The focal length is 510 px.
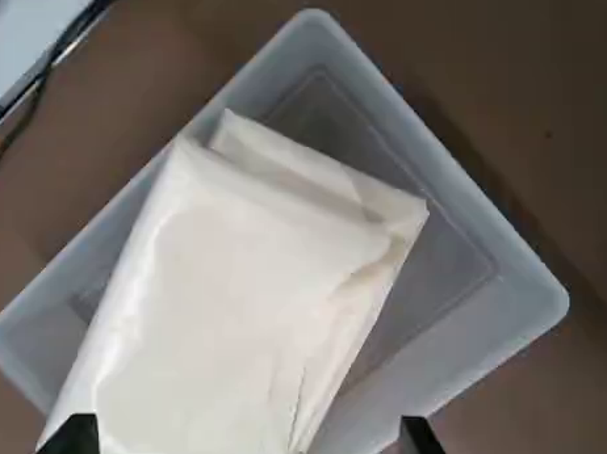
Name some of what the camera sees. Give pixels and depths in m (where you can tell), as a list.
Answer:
- cream-colored tablecloth (238, 332): 0.323 m
- clear plastic box (488, 290)

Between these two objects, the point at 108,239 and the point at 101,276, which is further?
the point at 101,276

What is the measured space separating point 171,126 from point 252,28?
0.329ft

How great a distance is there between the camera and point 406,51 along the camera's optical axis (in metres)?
0.395

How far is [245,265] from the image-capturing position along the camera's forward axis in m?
0.313

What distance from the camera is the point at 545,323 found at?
31.5cm

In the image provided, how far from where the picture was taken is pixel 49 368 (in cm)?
37.5

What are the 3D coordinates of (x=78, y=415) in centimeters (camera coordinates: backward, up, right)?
(-13.2, -5.1, -6.1)

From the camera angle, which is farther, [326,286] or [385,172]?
[385,172]

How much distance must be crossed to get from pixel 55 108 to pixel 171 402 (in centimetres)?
26.4

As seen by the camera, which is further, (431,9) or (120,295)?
(431,9)

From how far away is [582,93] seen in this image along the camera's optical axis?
390 millimetres

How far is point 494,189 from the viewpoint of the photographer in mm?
403

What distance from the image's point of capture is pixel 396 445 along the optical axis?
1.430 ft

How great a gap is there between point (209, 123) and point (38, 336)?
218 mm

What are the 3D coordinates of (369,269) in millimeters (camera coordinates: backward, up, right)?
(-322, -27, 41)

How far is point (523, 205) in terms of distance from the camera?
40.3 cm

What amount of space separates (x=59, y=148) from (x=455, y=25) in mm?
331
